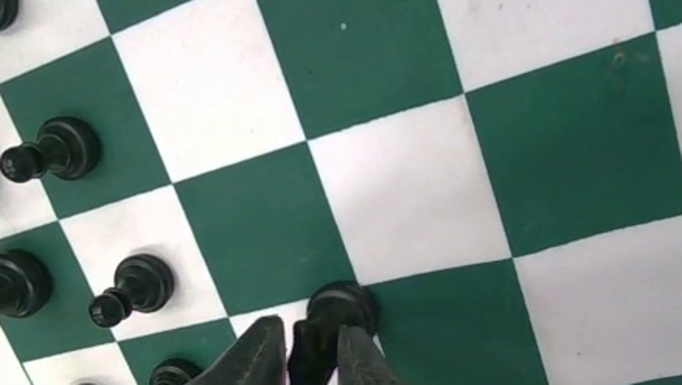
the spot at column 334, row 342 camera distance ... 14.5 centimetres.
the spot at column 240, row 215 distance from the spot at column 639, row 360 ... 9.8 centimetres.
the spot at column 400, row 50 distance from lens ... 14.2 centimetres.
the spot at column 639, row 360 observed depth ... 14.6 centimetres.
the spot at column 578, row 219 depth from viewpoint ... 14.1 centimetres.
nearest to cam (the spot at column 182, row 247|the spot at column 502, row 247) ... The spot at column 502, row 247.
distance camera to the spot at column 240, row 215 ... 16.2 centimetres.
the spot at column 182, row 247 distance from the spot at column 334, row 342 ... 4.9 centimetres.
